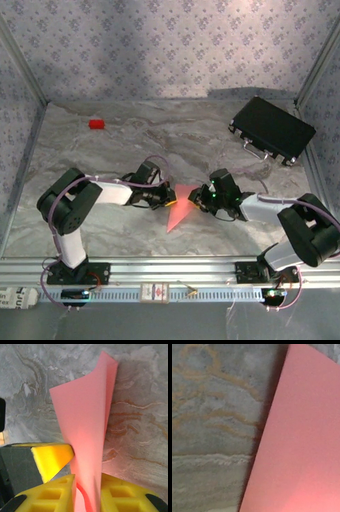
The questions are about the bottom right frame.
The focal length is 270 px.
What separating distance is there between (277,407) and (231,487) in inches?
1.02

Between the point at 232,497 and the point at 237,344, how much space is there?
0.041 m

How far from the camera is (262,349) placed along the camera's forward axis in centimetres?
6.8

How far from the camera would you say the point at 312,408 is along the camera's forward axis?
0.088 metres

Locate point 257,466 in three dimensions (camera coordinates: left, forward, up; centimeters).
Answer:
(0.0, 7.9, -1.2)

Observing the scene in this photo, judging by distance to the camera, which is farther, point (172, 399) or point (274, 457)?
point (274, 457)

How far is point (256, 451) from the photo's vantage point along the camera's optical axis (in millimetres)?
78

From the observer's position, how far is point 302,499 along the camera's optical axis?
95mm

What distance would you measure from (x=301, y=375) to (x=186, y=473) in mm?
44

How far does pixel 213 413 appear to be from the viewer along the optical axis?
62mm

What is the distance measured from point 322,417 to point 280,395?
2.2 centimetres

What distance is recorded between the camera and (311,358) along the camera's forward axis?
0.266 ft

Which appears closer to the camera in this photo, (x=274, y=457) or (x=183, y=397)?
(x=183, y=397)

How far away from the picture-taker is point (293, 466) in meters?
0.089

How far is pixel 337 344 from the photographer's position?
0.093 metres

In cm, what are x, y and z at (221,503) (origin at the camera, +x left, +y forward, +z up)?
(1.0, 7.3, -2.1)

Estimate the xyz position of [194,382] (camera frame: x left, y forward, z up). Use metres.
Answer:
(0.013, 0.056, 0.009)

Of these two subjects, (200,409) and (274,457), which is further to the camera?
(274,457)

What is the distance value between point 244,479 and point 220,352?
1.43 inches

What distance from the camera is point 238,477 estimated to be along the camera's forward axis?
75 mm
